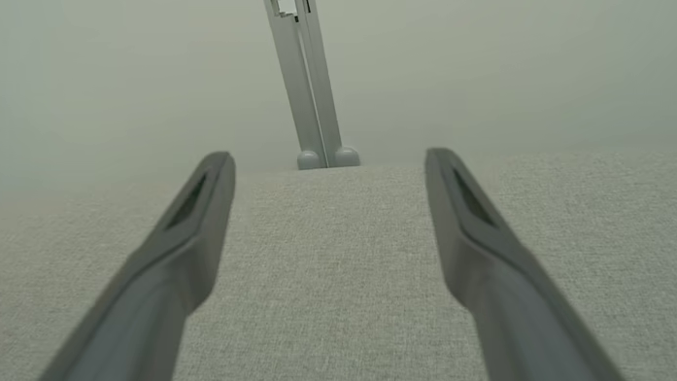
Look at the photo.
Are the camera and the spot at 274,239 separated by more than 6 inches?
yep
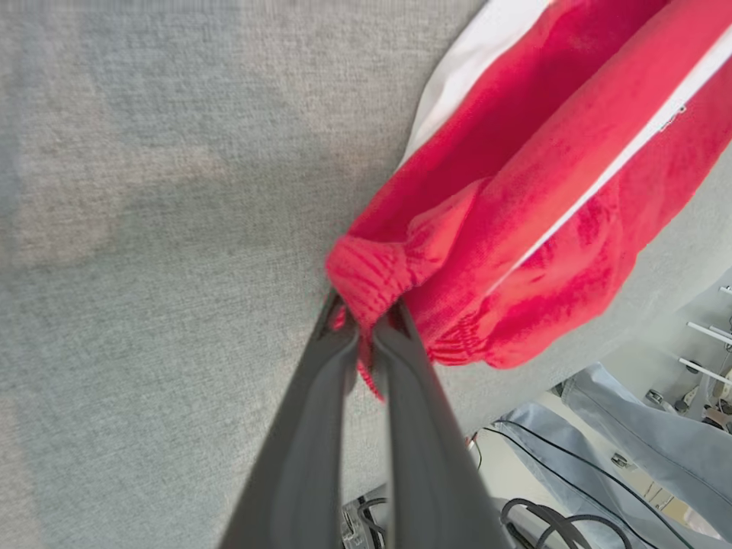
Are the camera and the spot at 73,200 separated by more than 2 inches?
yep
